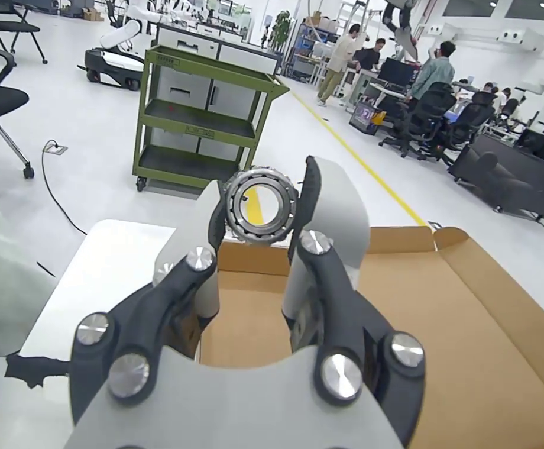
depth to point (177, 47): 1372 mm
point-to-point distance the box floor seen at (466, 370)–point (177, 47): 1681 mm
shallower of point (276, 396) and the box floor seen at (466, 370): point (276, 396)
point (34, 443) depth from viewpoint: 268 mm
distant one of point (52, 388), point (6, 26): point (6, 26)
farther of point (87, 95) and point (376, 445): point (87, 95)
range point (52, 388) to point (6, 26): 3649 mm
